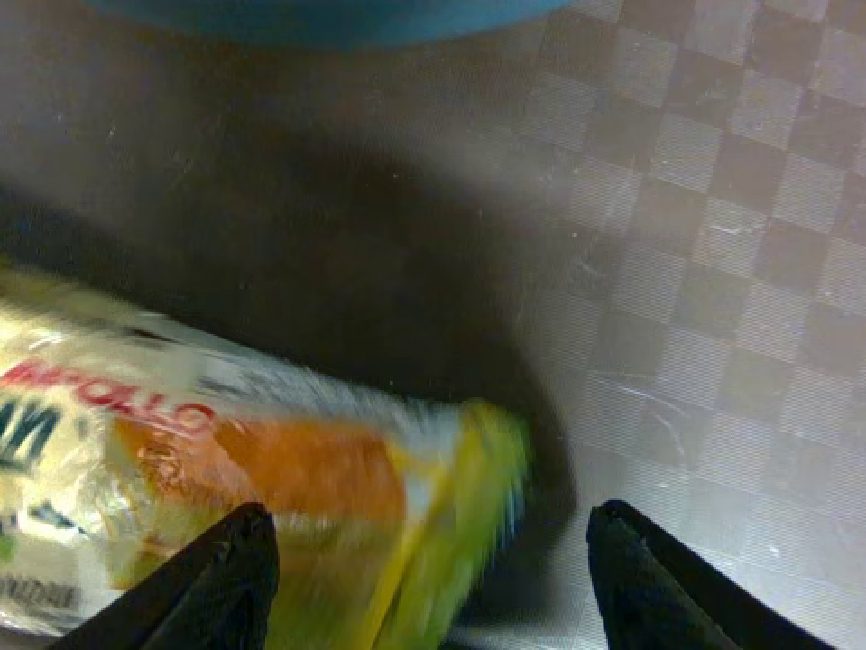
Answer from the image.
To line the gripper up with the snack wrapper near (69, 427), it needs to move 5 cm left.
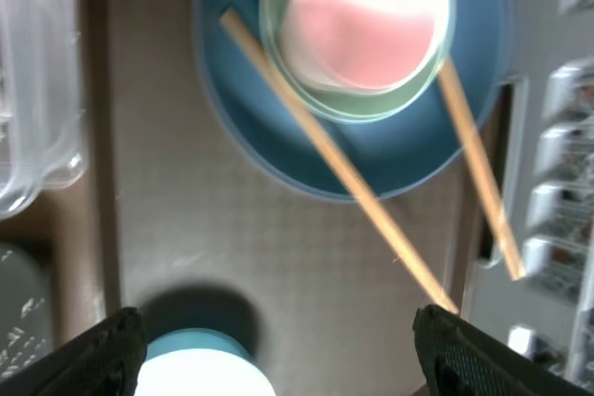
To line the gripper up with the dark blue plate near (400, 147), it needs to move 9 cm right.
